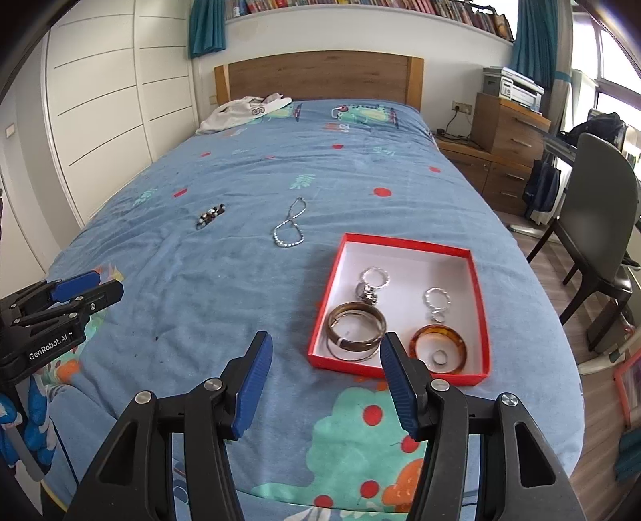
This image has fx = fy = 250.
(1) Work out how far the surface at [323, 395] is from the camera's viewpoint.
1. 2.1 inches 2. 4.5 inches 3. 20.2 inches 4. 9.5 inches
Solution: 4
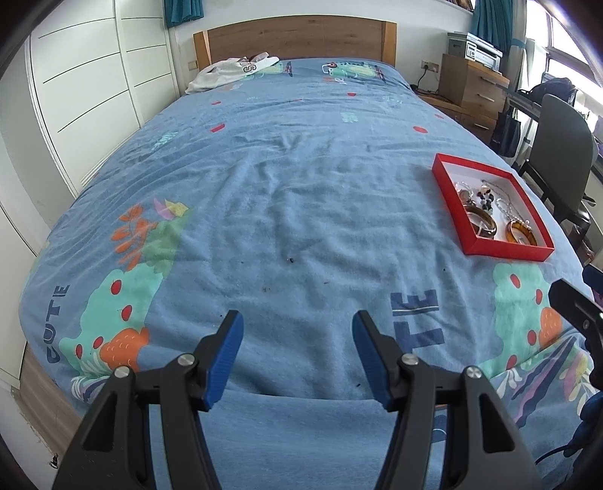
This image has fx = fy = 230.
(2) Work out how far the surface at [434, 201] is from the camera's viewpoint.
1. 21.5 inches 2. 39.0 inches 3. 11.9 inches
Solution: 3
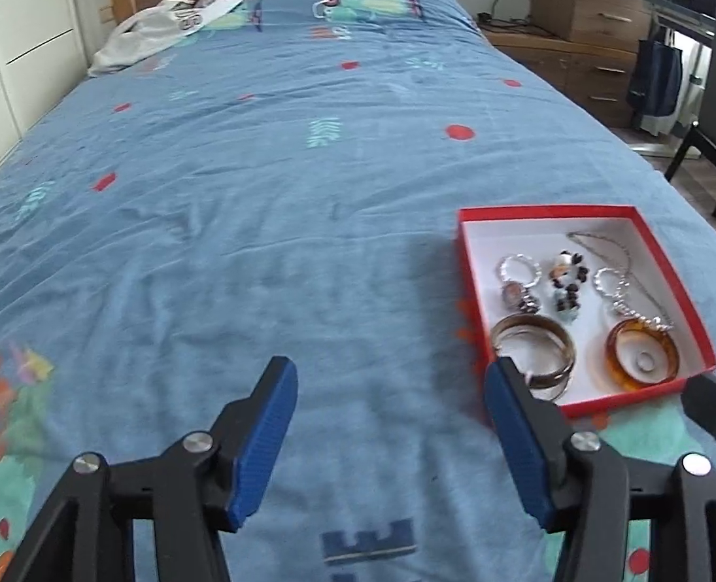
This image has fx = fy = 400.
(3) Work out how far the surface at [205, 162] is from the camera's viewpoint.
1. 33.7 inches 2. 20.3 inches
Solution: 2
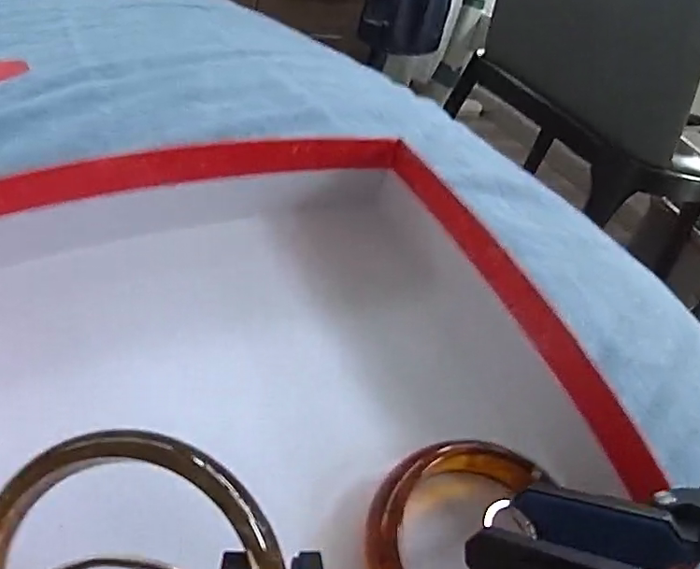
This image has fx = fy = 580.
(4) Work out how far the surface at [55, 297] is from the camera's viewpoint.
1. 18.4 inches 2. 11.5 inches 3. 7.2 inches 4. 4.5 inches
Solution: 3
